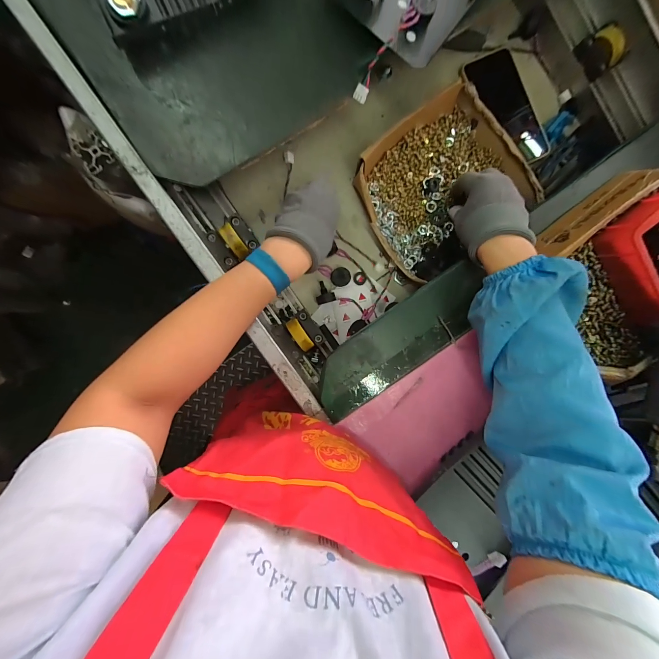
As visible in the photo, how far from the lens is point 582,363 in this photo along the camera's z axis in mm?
262

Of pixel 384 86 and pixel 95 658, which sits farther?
pixel 384 86

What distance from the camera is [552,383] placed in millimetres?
267

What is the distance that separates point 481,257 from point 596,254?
14.3cm

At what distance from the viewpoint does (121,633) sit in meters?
0.146

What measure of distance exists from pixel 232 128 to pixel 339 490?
391 millimetres

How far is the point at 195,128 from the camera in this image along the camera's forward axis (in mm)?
336

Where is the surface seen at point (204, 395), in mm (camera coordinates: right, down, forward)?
(-463, 243, 1100)

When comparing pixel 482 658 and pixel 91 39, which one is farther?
pixel 91 39

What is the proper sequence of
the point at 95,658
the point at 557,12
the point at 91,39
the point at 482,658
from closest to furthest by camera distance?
the point at 95,658 → the point at 482,658 → the point at 91,39 → the point at 557,12

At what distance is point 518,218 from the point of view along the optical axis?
0.323 m

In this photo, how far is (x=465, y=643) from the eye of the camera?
19.5 cm

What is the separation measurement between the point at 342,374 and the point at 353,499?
0.144 meters

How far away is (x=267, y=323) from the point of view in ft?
1.318

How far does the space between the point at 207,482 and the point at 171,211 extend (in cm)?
29.1

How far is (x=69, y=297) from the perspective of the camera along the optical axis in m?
1.055

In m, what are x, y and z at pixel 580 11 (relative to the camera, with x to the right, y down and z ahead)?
(0.340, -0.430, 0.401)

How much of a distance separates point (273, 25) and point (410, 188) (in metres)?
0.239

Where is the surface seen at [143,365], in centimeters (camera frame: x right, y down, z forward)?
(-16.2, 3.1, 25.7)

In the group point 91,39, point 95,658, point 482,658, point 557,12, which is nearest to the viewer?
point 95,658

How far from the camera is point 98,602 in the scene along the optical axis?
14.9 cm

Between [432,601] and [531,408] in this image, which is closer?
[432,601]

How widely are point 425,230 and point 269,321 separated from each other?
25.3 centimetres
